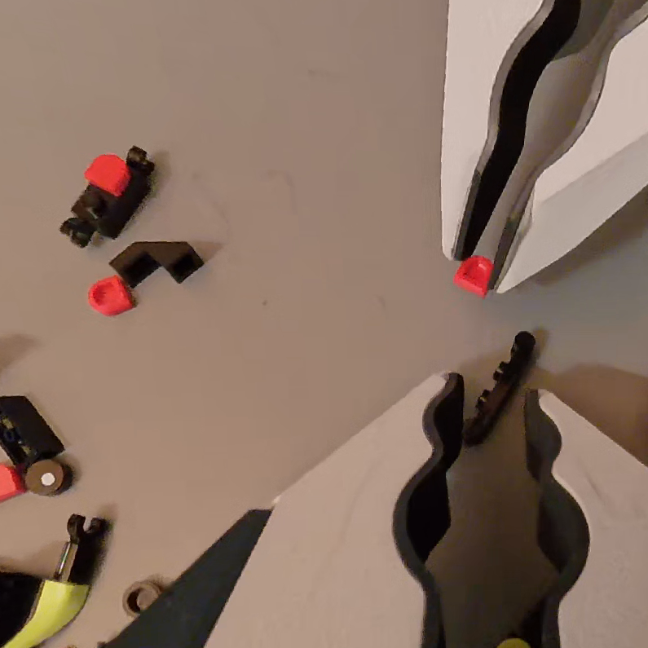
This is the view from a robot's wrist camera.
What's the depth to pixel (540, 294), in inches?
6.3 inches

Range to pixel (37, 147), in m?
0.196 meters

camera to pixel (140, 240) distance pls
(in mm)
182 millimeters

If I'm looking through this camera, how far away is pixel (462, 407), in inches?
5.5 inches

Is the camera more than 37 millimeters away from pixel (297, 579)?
yes

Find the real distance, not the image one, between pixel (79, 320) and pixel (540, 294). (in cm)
10.8 centimeters

